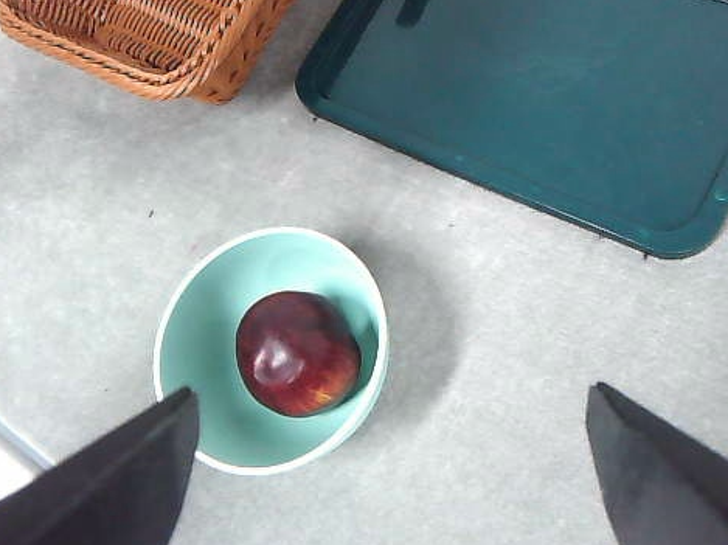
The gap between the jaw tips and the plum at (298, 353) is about 21 centimetres.
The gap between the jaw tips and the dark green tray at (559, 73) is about 32 centimetres.
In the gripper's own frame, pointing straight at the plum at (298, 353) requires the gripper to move down.
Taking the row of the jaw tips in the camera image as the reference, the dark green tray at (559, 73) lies above it.
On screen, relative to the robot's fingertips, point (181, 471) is lower.
